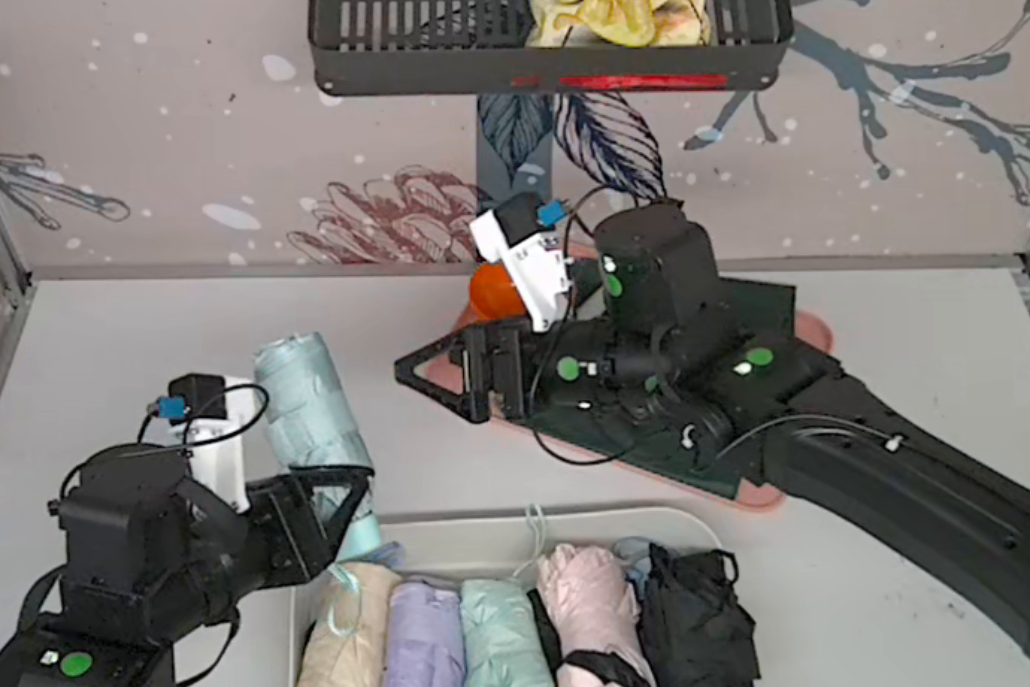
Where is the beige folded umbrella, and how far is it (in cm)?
(348, 639), 83.9 cm
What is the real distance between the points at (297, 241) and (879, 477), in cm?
83.8
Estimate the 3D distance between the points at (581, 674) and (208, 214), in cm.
69.8
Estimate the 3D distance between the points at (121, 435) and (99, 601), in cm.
51.7
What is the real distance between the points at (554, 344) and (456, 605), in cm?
26.8
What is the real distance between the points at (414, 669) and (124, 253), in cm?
66.9
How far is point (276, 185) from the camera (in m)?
1.207
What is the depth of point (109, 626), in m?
0.598
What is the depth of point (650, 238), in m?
0.638
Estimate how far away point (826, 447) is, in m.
0.576
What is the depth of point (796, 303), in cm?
117.5
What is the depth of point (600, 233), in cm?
65.8
